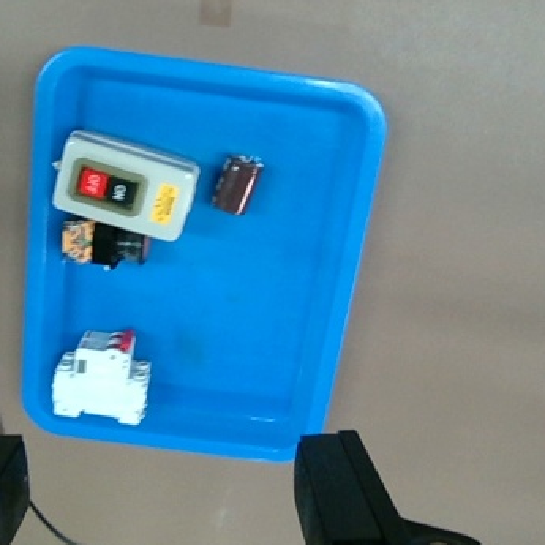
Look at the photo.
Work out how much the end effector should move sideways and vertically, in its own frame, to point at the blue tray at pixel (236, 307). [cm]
Right: 4.0 centimetres, down: 3.3 centimetres

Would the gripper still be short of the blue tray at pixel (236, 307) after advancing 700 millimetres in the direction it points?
Nope

